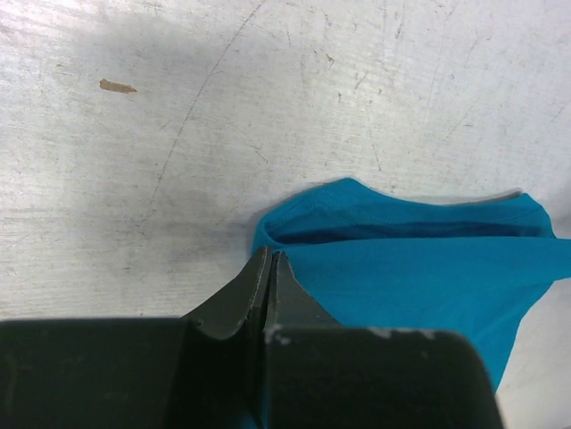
Along the camera's viewing axis, the spot at (x=87, y=167) is 13.7cm out.
From the camera, the spot at (x=396, y=35) is more distant than the spot at (x=22, y=379) by 13.5cm.
Relative to the camera, the spot at (x=144, y=163) sits at a depth of 14.4cm.
In camera coordinates, the spot at (x=246, y=212) has a depth of 17.0cm.
The spot at (x=252, y=224) has a depth from the camera of 17.4cm.
The distance of the spot at (x=396, y=35) from the spot at (x=246, y=212) is about 11.0cm.
Measured from the camera, the spot at (x=384, y=96) is 17.5cm away.
